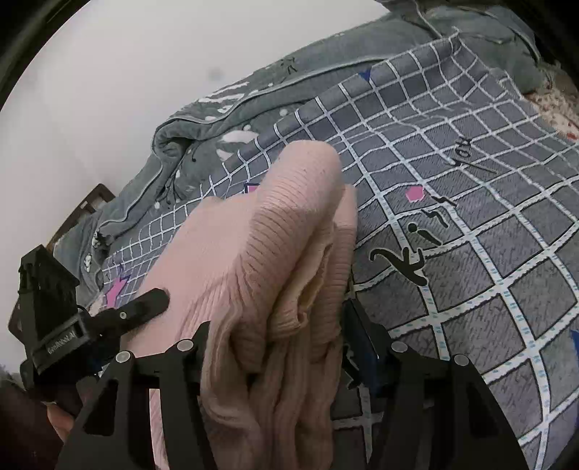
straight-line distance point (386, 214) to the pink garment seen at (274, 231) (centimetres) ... 10.8
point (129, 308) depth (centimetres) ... 12.5
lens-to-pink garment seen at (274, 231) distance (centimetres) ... 8.1
